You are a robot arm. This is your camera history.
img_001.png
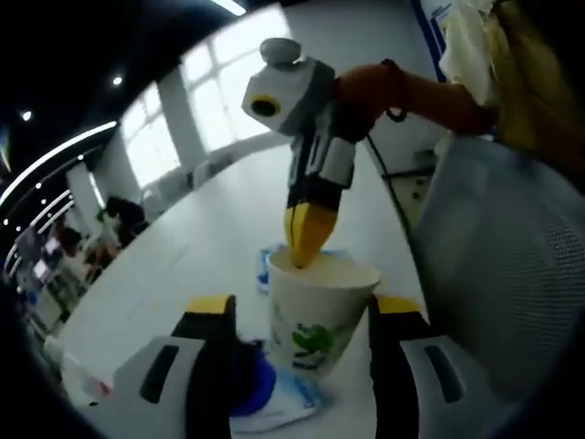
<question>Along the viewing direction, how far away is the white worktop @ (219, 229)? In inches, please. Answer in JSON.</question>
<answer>{"answer_in": 21.4}</answer>
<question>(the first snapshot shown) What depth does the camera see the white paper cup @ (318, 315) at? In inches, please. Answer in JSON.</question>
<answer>{"answer_in": 3.5}</answer>
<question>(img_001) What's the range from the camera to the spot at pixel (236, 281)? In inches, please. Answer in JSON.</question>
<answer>{"answer_in": 12.9}</answer>
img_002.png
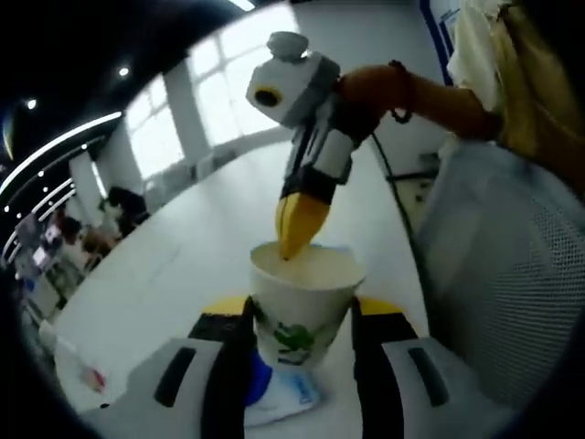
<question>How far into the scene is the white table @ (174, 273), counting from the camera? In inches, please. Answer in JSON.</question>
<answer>{"answer_in": 14.4}</answer>
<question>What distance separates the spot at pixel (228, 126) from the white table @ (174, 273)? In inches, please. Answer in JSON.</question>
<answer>{"answer_in": 97.7}</answer>
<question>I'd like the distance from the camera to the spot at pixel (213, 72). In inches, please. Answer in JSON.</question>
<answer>{"answer_in": 75.9}</answer>
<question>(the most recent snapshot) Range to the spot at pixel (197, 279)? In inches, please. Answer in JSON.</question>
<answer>{"answer_in": 13.2}</answer>
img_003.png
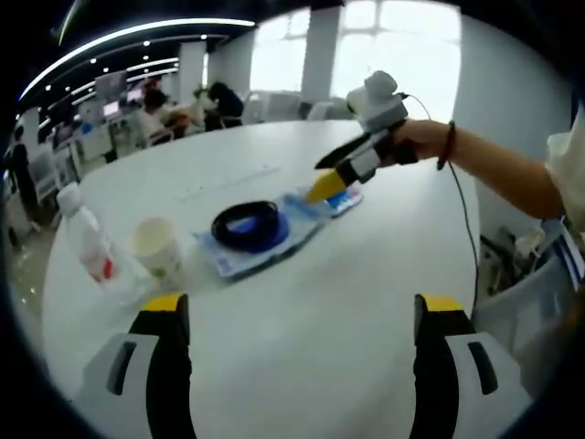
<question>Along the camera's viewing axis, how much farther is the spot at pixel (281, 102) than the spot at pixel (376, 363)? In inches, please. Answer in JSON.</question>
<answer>{"answer_in": 79.7}</answer>
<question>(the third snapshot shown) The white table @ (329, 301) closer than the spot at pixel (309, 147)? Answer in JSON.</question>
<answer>{"answer": true}</answer>
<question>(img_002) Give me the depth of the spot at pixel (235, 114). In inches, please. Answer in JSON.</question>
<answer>{"answer_in": 88.0}</answer>
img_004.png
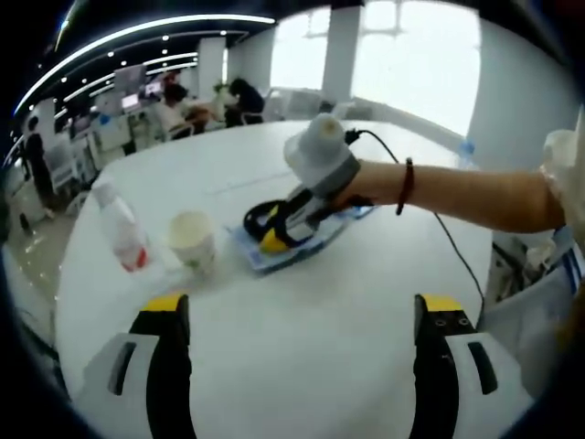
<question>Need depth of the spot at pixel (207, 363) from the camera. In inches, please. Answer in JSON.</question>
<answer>{"answer_in": 6.0}</answer>
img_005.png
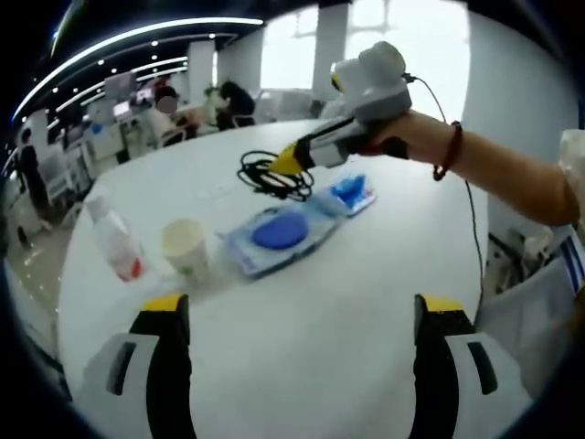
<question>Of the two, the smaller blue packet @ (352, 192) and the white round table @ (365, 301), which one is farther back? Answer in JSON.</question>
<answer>{"answer": "smaller blue packet"}</answer>
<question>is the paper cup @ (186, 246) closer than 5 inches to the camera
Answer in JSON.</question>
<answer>{"answer": false}</answer>
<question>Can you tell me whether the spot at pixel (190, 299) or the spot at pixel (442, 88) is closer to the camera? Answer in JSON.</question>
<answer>{"answer": "spot at pixel (190, 299)"}</answer>
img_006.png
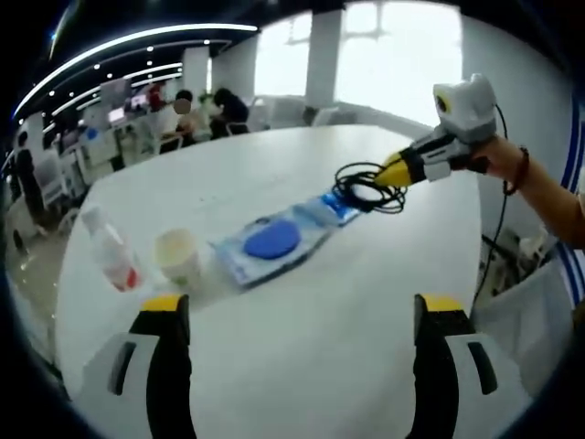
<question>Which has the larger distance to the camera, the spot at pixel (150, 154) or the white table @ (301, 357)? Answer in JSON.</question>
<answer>{"answer": "spot at pixel (150, 154)"}</answer>
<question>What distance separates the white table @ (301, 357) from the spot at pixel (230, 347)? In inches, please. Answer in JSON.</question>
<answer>{"answer_in": 3.5}</answer>
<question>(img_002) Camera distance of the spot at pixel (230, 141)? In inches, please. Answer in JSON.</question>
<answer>{"answer_in": 96.0}</answer>
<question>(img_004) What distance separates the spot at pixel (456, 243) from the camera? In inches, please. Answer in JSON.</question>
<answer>{"answer_in": 13.7}</answer>
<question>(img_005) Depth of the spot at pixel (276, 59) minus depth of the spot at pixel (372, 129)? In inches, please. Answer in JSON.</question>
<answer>{"answer_in": 110.2}</answer>
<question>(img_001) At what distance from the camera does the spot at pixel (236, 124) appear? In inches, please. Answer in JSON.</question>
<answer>{"answer_in": 88.9}</answer>
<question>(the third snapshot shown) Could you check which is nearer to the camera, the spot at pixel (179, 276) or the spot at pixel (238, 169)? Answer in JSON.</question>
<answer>{"answer": "spot at pixel (179, 276)"}</answer>
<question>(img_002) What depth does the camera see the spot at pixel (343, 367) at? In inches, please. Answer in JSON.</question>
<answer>{"answer_in": 6.1}</answer>
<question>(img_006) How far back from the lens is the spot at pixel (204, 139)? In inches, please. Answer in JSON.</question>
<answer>{"answer_in": 79.0}</answer>
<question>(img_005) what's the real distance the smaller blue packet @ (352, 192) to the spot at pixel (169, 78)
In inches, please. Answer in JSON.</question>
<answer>{"answer_in": 245.6}</answer>
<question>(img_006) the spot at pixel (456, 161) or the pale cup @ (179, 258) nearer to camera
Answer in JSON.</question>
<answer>{"answer": "spot at pixel (456, 161)"}</answer>
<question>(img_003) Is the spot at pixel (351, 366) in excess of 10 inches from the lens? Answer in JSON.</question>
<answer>{"answer": false}</answer>
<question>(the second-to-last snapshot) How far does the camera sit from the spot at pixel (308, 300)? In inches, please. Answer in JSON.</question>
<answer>{"answer_in": 9.5}</answer>
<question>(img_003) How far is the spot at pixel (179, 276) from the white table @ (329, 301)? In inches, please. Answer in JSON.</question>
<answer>{"answer_in": 7.9}</answer>
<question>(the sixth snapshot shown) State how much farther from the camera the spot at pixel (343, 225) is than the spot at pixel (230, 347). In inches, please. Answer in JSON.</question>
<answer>{"answer_in": 8.4}</answer>
